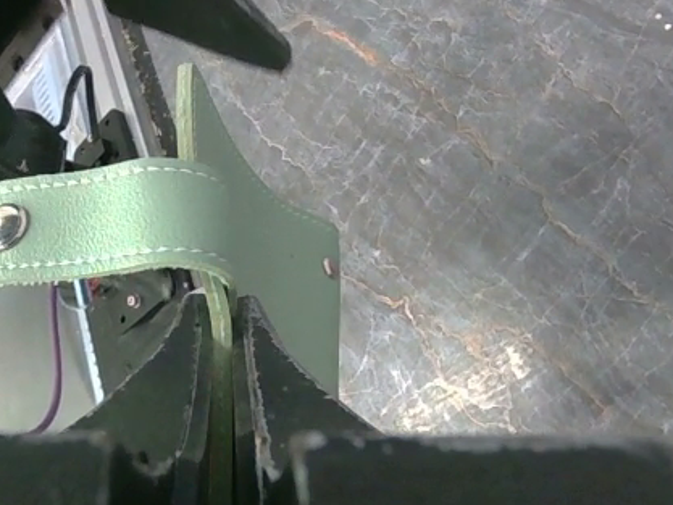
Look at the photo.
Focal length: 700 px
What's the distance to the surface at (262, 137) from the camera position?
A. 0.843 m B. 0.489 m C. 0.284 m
B. 0.489 m
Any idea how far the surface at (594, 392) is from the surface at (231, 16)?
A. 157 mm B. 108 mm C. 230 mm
C. 230 mm
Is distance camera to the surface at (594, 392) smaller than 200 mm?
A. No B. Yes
A. No
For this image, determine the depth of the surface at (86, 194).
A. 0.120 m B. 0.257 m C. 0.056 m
A. 0.120 m
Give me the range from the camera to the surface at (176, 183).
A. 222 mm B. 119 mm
B. 119 mm
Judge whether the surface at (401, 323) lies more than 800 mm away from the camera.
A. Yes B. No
B. No
